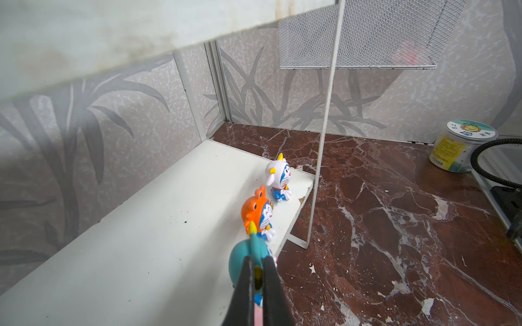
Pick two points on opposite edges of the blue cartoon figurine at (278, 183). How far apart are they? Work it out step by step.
Actual span ≈ 4.7 cm
Edges: (277, 157), (279, 202)
Span in pixels = √((279 - 277)² + (202 - 157)²) = 45 px
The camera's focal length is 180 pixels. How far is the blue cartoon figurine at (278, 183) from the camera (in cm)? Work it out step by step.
Distance from the camera = focal length · actual span / span in pixels = 180 · 4.7 / 45 = 18.8 cm
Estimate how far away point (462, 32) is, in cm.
41.8
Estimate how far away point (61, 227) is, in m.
0.34
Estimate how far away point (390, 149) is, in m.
0.51
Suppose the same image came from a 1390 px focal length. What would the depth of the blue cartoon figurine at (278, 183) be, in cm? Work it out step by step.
Distance from the camera = focal length · actual span / span in pixels = 1390 · 4.7 / 45 = 145.2 cm
